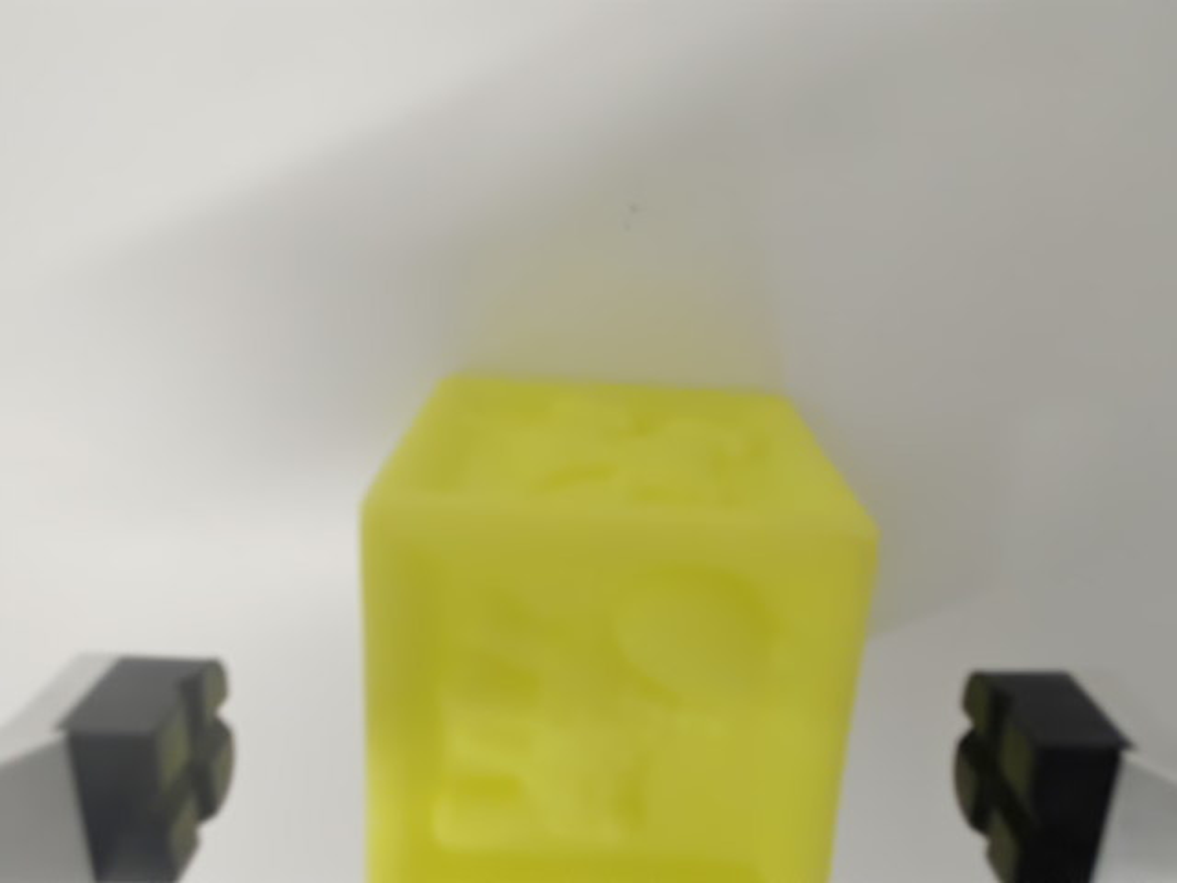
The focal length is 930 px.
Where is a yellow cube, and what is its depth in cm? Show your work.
Position in the image: (618, 574)
Edge pixels: (366, 630), (863, 630)
Apparent span = 863 − 366 = 497 px
True span ≈ 5.0 cm
Depth = focal length × true span / apparent span = 930 × 5.0 / 497 = 9.4 cm
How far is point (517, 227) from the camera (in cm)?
13.4
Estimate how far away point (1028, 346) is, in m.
0.139
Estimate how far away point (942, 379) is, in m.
0.141
